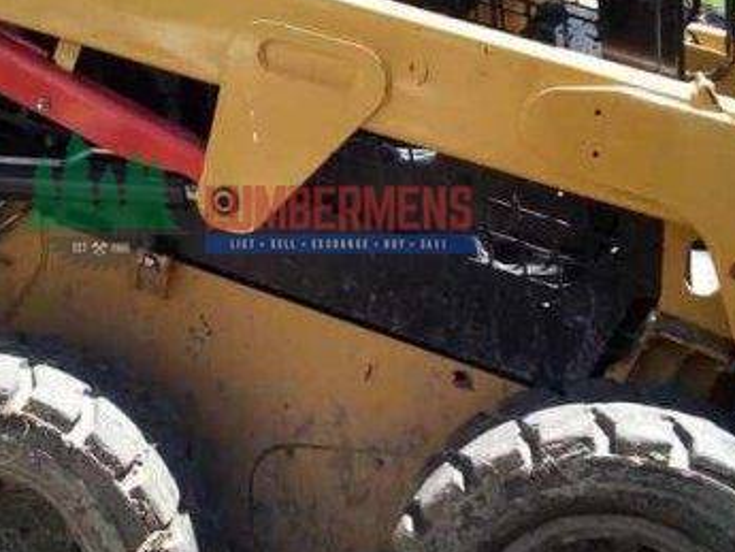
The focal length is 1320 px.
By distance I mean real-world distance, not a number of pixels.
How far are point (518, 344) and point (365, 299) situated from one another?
371 mm

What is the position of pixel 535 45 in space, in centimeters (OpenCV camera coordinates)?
(35, -48, 277)

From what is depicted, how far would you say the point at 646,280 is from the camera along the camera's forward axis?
10.1 feet

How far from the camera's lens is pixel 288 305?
3.12 meters

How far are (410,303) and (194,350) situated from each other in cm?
53

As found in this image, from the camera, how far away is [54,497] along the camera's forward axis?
284 centimetres

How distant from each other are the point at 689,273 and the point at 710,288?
0.27ft

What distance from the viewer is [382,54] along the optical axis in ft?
8.96

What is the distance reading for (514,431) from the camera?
2754 millimetres

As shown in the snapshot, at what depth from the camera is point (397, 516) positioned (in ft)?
10.5

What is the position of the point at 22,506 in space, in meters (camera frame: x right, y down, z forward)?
(-0.82, 0.54, 3.09)

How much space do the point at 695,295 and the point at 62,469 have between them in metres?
1.42

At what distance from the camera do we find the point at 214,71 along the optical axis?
2775 mm

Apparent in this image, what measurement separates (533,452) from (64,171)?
4.02ft

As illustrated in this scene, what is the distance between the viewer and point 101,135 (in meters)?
2.94

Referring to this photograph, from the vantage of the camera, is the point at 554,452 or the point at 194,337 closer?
the point at 554,452

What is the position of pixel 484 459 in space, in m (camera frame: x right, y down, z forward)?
(0.23, 0.37, 2.73)

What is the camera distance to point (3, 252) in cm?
320

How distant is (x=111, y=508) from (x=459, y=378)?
2.80ft
